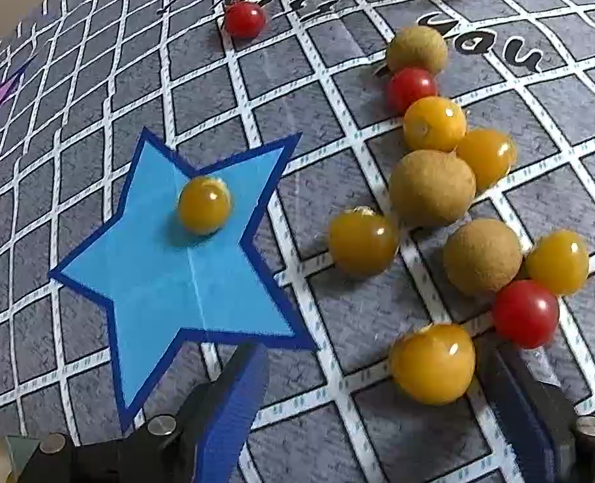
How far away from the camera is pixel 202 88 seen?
0.636ft

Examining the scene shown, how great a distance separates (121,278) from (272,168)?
0.260ft

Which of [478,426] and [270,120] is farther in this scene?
[270,120]

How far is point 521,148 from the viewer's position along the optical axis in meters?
0.137

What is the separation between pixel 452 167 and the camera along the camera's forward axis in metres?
0.116

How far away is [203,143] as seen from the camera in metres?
0.177

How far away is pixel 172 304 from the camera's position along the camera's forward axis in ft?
0.488

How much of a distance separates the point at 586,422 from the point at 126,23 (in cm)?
34.1

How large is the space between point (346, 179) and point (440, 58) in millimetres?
65

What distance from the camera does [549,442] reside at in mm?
62

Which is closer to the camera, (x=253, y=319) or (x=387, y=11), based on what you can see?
(x=253, y=319)

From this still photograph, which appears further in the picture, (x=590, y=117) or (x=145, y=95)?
(x=145, y=95)

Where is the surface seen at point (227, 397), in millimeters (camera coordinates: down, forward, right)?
(36, 89, -17)

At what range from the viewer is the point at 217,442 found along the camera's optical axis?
0.256 ft

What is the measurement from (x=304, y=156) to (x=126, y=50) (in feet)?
0.564

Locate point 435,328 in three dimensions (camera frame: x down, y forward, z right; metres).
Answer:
(0.024, 0.104, 0.037)

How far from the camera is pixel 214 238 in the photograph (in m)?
0.155

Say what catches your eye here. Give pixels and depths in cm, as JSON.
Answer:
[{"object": "glossy yellow tomato", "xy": [431, 363], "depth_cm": 9.8}]
